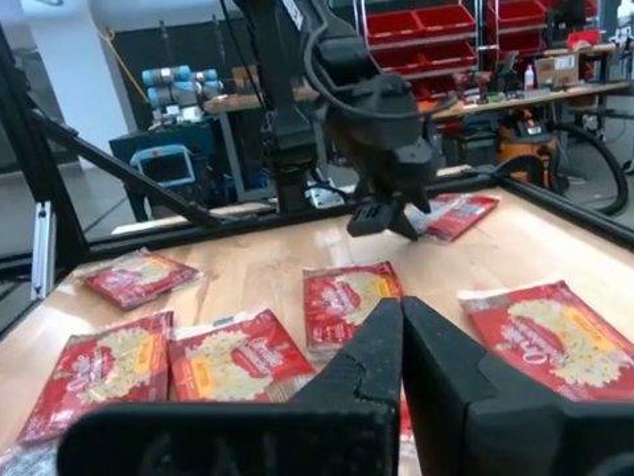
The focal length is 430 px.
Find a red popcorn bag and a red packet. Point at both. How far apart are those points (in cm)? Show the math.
Red popcorn bag: at (239, 362), depth ≈ 36.2 cm
Red packet: at (542, 329), depth ≈ 35.9 cm
Gap in the image plane ≈ 25.8 cm
Depth gap = 36.2 - 35.9 = 0.3 cm
Straight-line distance = √(gap in the image plane² + depth gap²) = √(25.8² + 0.3²) = 25.8 cm
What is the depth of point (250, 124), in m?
2.644
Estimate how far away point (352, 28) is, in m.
0.513
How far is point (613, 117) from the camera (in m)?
3.337
